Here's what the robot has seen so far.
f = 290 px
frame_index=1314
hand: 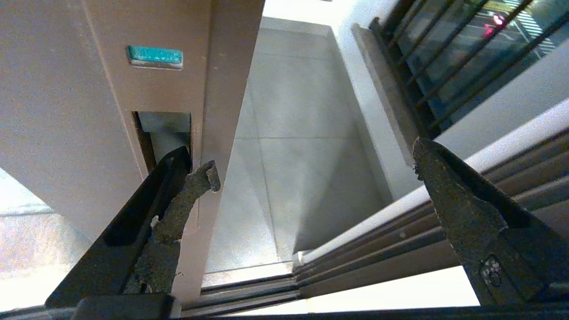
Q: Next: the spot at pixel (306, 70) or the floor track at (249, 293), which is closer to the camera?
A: the floor track at (249, 293)
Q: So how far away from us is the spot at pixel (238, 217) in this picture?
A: 1.23 metres
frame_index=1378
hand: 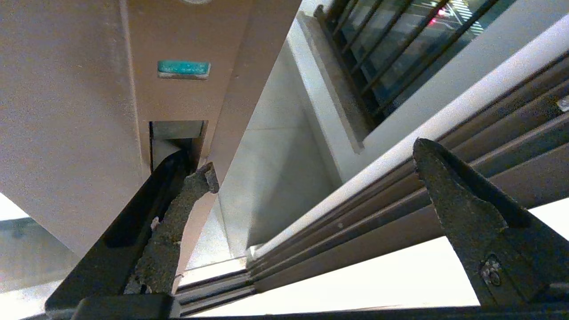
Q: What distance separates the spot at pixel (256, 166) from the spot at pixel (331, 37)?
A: 0.74 metres
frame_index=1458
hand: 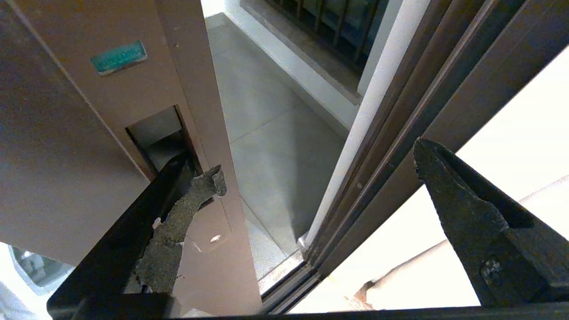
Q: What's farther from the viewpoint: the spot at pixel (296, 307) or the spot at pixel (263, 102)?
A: the spot at pixel (263, 102)
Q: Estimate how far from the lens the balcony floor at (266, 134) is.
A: 1.42 metres
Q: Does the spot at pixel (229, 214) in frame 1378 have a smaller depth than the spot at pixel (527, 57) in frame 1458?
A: no
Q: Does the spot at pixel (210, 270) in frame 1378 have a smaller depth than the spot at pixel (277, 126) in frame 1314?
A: yes
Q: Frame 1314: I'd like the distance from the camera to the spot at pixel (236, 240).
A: 1.19 metres
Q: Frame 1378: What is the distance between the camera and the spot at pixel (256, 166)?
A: 1.37 metres
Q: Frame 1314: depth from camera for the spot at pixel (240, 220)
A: 1.22 metres
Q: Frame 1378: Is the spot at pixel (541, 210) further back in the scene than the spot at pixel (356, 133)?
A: no
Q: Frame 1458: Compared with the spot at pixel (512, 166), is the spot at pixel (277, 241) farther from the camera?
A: yes
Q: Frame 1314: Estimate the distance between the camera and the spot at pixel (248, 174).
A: 1.32 metres
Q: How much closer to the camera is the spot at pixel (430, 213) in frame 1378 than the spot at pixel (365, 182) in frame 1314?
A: 1.09 metres
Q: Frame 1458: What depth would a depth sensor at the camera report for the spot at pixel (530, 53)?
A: 0.23 metres
